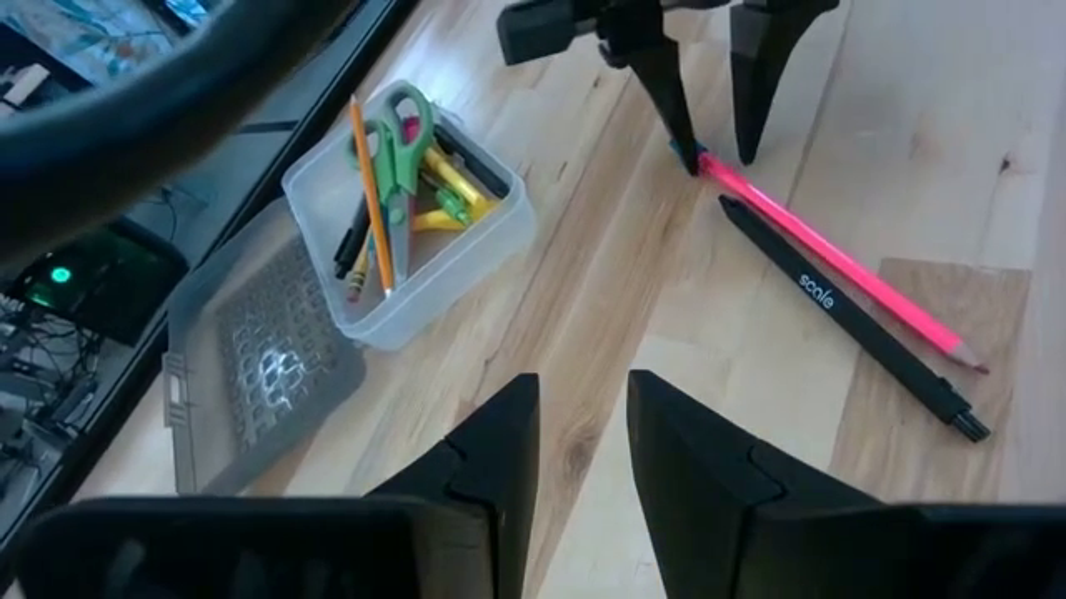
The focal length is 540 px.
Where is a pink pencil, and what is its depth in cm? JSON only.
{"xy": [890, 298], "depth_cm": 20.7}
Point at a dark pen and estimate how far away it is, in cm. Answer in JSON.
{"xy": [926, 385], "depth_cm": 18.5}
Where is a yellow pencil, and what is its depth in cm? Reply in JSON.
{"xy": [383, 248], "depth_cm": 34.0}
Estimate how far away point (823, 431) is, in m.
0.199
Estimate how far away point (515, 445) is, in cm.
7.4
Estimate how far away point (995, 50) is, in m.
0.244
